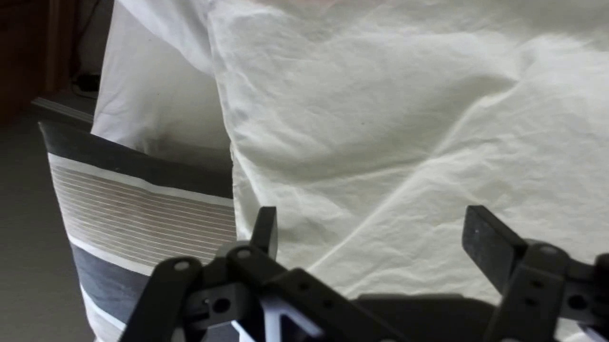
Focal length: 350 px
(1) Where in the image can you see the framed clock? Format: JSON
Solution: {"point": null}
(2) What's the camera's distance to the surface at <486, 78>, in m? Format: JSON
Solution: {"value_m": 0.241}
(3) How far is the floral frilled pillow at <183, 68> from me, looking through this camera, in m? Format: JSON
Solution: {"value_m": null}
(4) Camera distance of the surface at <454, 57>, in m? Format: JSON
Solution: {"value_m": 0.234}
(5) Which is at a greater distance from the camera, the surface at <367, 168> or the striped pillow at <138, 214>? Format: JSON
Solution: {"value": "striped pillow at <138, 214>"}
